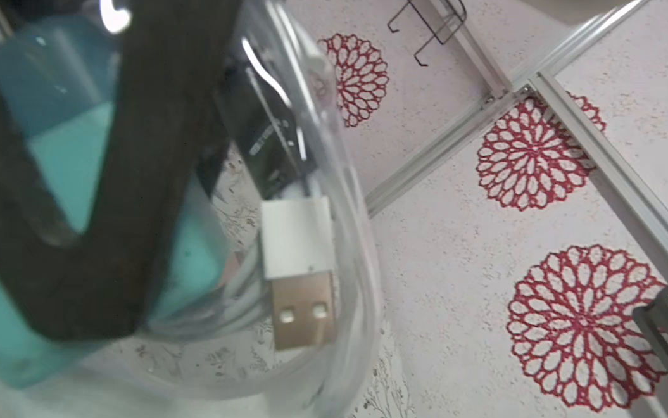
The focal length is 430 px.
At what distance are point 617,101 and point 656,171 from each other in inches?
5.18

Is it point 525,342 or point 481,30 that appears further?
point 481,30

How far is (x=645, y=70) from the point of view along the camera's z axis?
2.092 ft

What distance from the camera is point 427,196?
32.88 inches

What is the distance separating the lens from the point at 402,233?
84.3cm

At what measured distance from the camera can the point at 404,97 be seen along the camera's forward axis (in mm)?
758

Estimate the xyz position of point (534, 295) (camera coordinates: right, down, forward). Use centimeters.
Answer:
(30.1, 12.1, 62.7)

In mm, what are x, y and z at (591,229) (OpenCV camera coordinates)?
(373, 28, 607)

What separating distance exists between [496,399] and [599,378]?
140 millimetres

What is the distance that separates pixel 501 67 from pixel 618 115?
7.50 inches

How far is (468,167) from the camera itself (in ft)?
2.613

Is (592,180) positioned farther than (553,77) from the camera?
No

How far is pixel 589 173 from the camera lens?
2.099ft

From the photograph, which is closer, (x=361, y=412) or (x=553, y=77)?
(x=361, y=412)

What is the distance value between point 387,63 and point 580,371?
51.0 cm

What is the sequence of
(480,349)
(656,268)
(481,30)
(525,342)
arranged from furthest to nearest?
(481,30) → (480,349) → (525,342) → (656,268)

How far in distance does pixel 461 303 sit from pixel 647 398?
0.271m

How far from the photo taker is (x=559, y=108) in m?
0.684

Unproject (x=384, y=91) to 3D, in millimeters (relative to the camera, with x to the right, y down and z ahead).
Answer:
(88, -188, 739)

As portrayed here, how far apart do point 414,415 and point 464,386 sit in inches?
3.49

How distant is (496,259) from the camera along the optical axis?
0.690 m

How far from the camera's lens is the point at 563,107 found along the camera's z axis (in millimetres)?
684

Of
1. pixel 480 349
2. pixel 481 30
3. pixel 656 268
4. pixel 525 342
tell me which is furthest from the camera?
pixel 481 30
